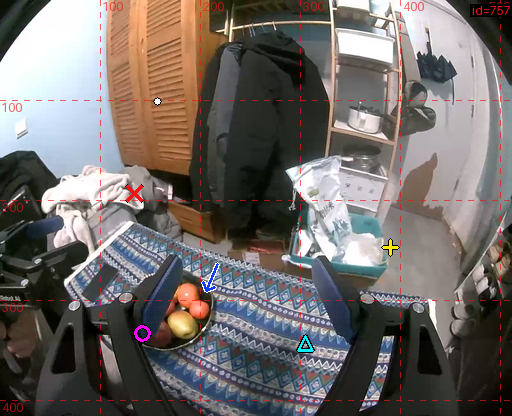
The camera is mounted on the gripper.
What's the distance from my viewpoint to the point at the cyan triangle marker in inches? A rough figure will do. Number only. 14
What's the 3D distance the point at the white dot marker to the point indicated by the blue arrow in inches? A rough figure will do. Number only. 33
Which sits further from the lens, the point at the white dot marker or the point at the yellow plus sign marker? point at the yellow plus sign marker
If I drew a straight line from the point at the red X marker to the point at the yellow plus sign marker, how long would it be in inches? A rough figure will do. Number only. 60
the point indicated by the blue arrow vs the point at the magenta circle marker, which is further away point indicated by the blue arrow
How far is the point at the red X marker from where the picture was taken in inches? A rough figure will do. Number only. 31
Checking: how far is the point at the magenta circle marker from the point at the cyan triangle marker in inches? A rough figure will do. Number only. 18
